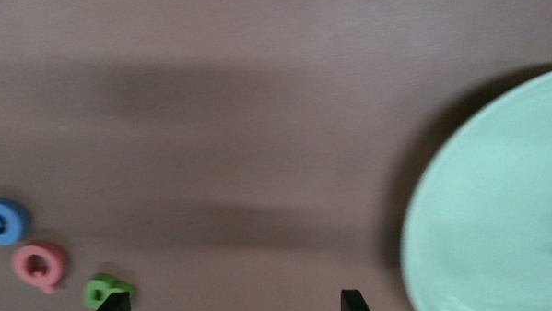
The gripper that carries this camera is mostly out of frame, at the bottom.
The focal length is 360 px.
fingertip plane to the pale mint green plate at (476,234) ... 6.2 centimeters
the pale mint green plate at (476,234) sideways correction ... 15.0 centimeters to the right
